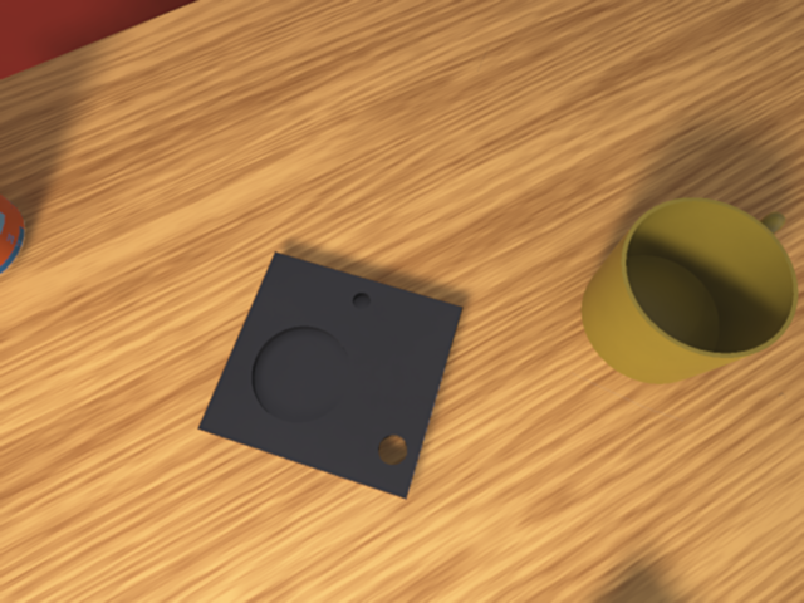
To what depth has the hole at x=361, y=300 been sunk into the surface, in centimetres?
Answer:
0.6
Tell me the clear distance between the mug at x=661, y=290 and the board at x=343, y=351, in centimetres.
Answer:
7.1
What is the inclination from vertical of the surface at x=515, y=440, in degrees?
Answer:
90
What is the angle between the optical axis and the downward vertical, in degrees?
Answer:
20
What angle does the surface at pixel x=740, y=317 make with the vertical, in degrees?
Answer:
1
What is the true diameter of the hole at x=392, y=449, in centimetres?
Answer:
1.5
